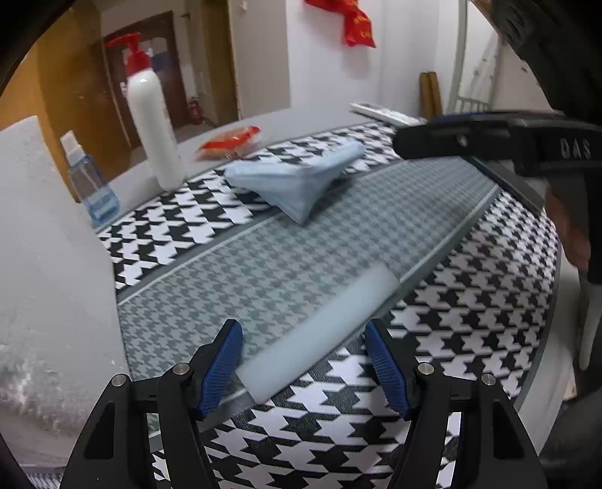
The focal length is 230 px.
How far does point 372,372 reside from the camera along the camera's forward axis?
0.111m

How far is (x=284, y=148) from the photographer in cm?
27.4

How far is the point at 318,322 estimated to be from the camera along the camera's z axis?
122 millimetres

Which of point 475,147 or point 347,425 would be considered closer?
point 475,147

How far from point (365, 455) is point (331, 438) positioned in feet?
0.069

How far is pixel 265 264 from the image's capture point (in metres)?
0.159

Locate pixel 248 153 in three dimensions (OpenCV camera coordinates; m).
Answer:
(-0.070, -0.139, 0.270)

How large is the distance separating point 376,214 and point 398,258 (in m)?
0.049

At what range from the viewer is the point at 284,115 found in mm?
374

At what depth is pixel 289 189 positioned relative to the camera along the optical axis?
16.2 centimetres

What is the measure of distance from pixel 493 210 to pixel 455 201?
0.060 metres

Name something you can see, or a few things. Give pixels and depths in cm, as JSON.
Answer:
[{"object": "houndstooth mat", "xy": [470, 331], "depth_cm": 11.9}, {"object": "pale white foam strip", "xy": [320, 331], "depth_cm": 12.0}]

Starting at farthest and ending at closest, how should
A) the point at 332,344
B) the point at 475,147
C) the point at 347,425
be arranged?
the point at 332,344 > the point at 347,425 > the point at 475,147

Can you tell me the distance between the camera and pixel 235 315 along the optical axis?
13.6cm

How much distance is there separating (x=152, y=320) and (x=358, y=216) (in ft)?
0.587

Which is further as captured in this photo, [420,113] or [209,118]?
[209,118]

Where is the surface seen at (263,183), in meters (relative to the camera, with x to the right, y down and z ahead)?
(-0.030, -0.061, 0.172)

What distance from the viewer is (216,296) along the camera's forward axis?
0.144 m
